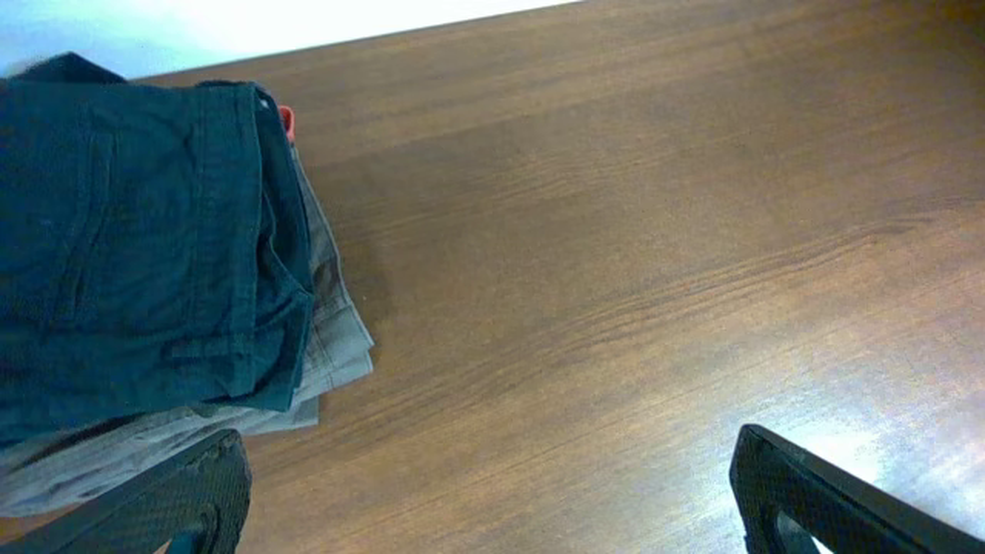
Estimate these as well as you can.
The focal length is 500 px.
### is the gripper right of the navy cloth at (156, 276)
yes

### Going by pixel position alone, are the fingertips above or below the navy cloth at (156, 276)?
The fingertips appear below the navy cloth at (156, 276) in the picture.

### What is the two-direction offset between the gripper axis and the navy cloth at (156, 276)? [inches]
You'd move 8.3 inches left and 2.5 inches down.

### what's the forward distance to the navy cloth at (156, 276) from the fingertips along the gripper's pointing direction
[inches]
8.1 inches or so.

